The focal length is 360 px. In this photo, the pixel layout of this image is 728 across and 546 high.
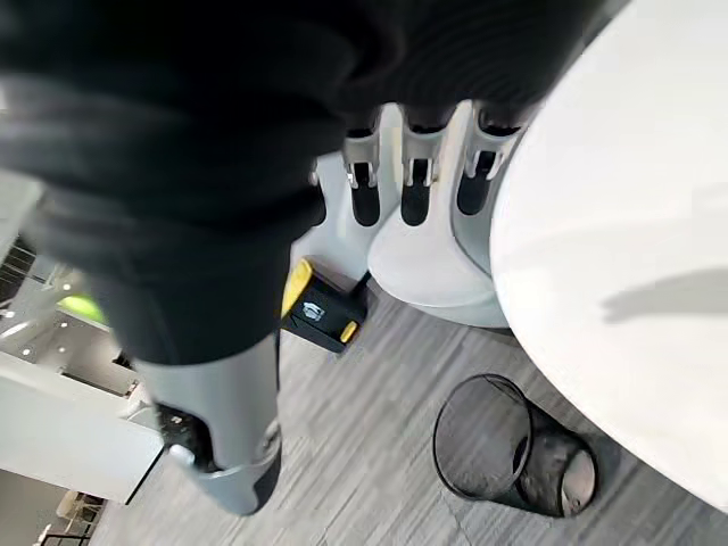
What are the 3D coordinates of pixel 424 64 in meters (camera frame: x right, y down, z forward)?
(0.014, -0.042, 0.067)

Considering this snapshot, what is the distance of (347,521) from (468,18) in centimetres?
126.3

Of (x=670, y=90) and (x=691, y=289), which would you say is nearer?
(x=691, y=289)

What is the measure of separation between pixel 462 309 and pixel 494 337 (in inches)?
12.47

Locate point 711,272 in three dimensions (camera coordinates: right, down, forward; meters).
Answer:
(0.205, -0.010, 0.201)

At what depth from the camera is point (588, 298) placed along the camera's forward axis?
0.246 metres

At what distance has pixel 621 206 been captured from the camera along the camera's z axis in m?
0.272

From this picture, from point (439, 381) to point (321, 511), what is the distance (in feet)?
1.964

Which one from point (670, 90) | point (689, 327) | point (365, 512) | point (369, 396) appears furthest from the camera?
point (369, 396)

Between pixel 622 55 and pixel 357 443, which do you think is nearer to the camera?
pixel 622 55

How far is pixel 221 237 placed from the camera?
1.81 inches

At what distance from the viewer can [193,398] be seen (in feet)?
0.193

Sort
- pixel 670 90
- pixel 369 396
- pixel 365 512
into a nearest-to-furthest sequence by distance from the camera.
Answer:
pixel 670 90, pixel 365 512, pixel 369 396

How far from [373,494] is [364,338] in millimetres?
644

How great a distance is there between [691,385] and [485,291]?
508 millimetres

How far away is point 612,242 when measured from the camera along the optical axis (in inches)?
10.20

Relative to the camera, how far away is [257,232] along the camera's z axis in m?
0.051

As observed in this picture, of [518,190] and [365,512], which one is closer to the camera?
[518,190]

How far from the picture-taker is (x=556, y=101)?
0.394m

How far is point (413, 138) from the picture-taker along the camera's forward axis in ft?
0.428

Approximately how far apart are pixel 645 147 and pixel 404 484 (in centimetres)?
97.0

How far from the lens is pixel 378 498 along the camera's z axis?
1.034m

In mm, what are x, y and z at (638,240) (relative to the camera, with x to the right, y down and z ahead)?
(198, -33, 246)
